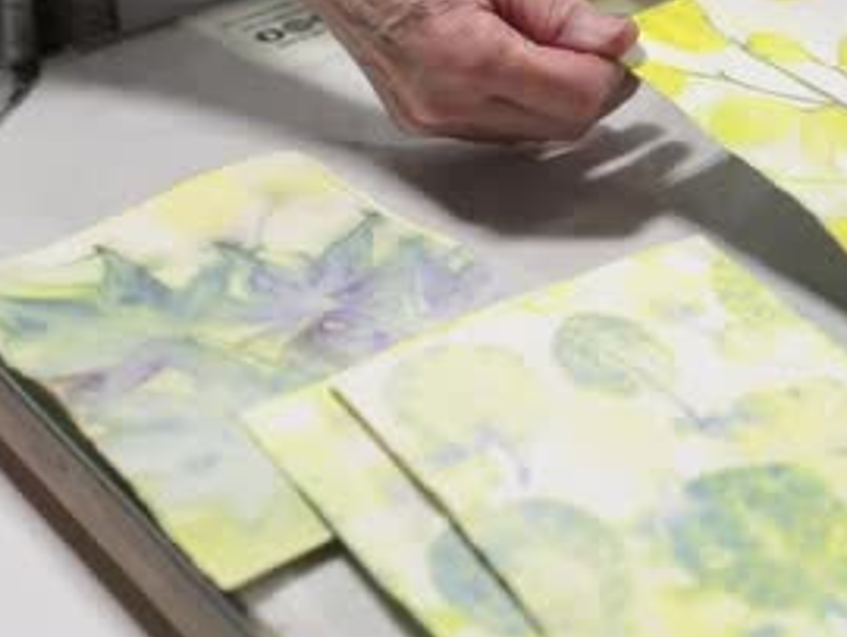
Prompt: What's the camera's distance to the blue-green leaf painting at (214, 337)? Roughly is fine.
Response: 61 cm

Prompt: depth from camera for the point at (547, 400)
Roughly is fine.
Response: 59 cm

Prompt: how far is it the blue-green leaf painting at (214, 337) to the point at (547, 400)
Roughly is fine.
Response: 9 cm

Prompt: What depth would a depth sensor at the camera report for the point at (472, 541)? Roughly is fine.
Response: 55 cm

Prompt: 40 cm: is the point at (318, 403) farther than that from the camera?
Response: yes

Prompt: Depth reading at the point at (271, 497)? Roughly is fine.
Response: 57 cm

